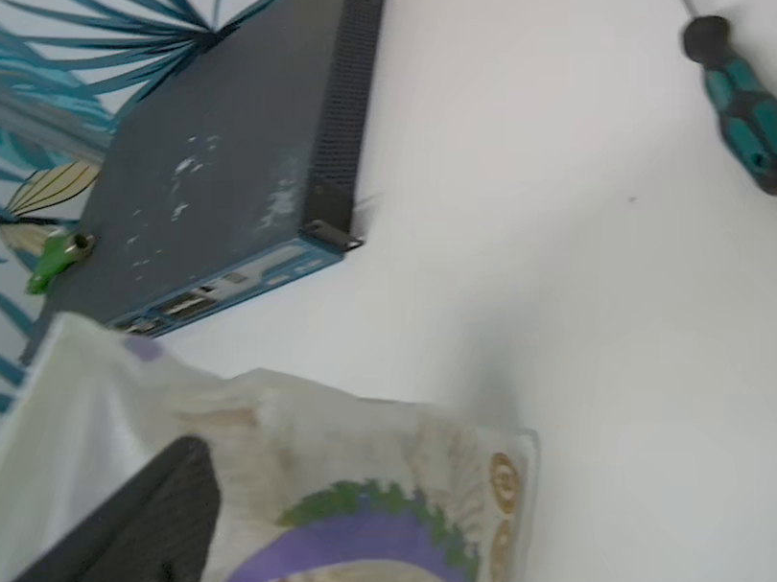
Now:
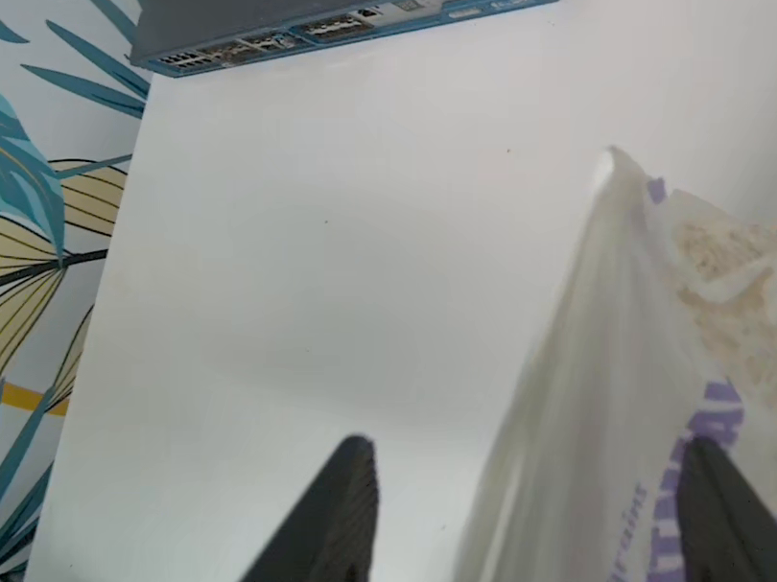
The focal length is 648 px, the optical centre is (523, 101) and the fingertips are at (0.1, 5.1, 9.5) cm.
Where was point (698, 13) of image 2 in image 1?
[425, 257]
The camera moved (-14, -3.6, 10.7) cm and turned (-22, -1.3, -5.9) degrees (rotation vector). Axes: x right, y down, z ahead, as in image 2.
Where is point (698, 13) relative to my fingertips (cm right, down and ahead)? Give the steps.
Match in image 1: (425, 257)
Lens distortion: small
With the camera's turn undone = (425, 257) rotated by (22, 1.3, 5.9) degrees = (439, -5)
Disparity in x = 439 - 698 = -259 px
Pixels from centre = 439 - 523 = -84 px
Depth = (focal length * move right - pixels from centre * move ahead) / disparity = (648 * (-14) - (-84) * 10.7) / (-259) = (-9072 - (-898.8)) / (-259) = -8173.2 / (-259) = 31.6 cm
Right of the camera: about 8.5 cm
Down from the camera: about -4.0 cm
Offset = (right, down, depth) - fingertips = (8.5, -4.0, 31.6) - (0.1, 5.1, 9.5) = (8.4, -9.1, 22.1) cm
Between the fingers? no
